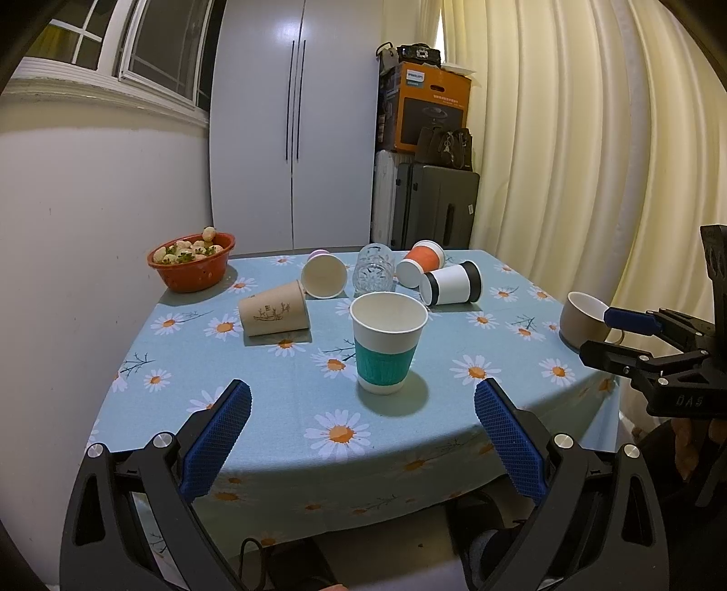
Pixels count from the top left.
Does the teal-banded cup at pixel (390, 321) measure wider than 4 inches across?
no
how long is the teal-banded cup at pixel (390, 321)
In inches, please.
4.2 inches
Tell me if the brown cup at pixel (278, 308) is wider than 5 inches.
no
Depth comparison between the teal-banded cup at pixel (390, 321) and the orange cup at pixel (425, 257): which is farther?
the orange cup
